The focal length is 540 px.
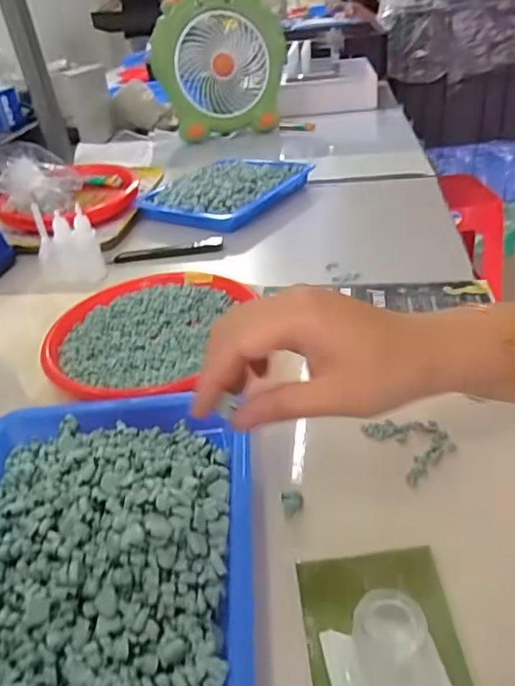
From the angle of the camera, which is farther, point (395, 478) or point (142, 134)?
point (142, 134)

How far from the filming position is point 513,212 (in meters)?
2.259

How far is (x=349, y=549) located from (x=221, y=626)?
0.264 feet

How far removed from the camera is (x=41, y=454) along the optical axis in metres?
0.348

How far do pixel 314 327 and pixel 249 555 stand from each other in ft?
0.375

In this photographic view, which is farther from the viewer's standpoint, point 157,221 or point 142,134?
point 142,134

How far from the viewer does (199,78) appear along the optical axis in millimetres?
1071

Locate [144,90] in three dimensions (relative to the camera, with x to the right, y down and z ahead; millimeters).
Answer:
(-257, -574, 1237)

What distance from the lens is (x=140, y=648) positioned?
23.1cm

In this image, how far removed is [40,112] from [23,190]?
0.320m

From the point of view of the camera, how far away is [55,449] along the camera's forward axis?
0.338 metres

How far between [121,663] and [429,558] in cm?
15.3

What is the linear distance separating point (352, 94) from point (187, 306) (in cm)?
100.7

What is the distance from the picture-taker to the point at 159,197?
2.319 feet

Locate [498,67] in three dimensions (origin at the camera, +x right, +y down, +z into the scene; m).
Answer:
(0.911, -1.041, 2.048)

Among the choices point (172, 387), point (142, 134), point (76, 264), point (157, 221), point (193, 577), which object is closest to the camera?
point (193, 577)

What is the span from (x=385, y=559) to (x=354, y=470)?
6.5 centimetres

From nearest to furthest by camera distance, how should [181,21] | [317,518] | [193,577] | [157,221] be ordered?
1. [193,577]
2. [317,518]
3. [157,221]
4. [181,21]

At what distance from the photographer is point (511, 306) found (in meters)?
0.284

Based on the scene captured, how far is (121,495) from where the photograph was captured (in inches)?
11.28

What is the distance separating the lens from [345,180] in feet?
2.579

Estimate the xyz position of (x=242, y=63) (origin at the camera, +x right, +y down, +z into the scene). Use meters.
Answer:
(-0.031, -0.559, 1.086)

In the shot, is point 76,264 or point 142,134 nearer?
point 76,264
